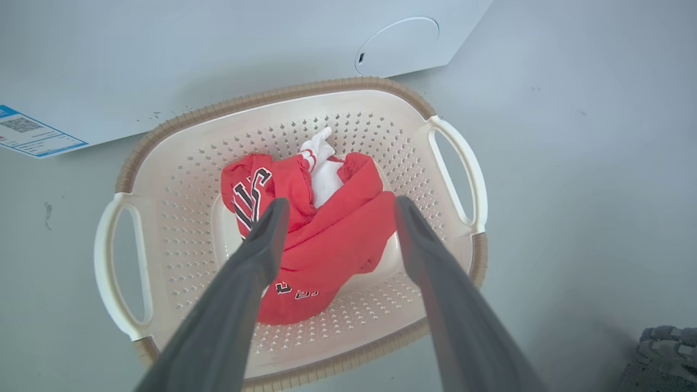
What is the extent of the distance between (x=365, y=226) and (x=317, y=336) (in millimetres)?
120

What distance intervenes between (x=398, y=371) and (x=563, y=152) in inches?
16.91

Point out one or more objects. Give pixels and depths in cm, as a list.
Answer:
- basket (180, 218): 29.8 cm
- clothes (332, 239): 28.9 cm

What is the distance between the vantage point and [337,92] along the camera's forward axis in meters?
0.270

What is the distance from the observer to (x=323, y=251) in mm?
287

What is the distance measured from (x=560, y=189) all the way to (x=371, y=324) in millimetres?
385

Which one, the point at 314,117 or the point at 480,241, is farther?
the point at 314,117

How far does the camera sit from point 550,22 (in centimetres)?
51.1

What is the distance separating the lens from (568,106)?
1.520 ft

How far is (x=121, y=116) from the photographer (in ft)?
1.052

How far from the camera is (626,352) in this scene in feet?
1.219

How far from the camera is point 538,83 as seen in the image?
471 millimetres

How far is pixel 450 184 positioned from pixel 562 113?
0.357m

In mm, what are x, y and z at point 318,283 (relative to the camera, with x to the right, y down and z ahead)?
(-32, 103, 294)

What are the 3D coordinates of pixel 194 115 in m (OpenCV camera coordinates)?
(-0.140, -0.068, 0.246)

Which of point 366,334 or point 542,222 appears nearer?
point 366,334

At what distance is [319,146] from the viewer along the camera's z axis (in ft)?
1.047

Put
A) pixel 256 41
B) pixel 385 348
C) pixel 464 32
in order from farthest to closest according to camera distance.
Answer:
pixel 464 32
pixel 256 41
pixel 385 348
